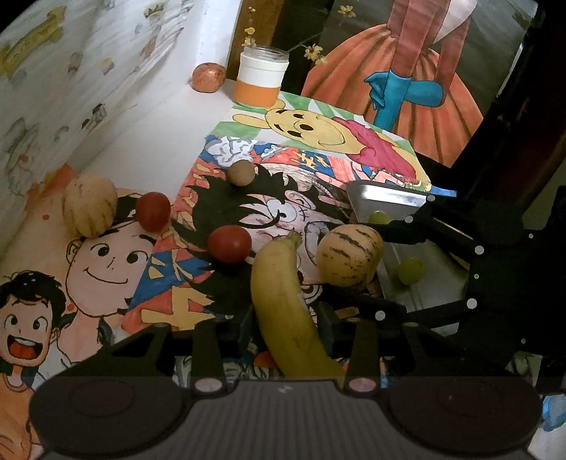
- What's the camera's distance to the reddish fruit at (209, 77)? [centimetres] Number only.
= 39.3
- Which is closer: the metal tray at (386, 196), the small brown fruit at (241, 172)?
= small brown fruit
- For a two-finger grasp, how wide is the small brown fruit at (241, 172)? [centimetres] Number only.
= 3.0
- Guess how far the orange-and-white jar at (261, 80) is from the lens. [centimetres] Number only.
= 37.7
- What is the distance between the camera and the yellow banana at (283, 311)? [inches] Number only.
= 5.8
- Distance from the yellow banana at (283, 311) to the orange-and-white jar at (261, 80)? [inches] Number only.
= 15.4
